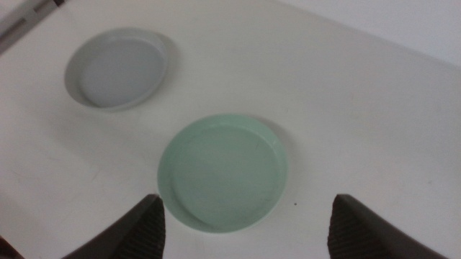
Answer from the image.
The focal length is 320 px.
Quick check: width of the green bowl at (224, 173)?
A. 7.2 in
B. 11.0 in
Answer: A
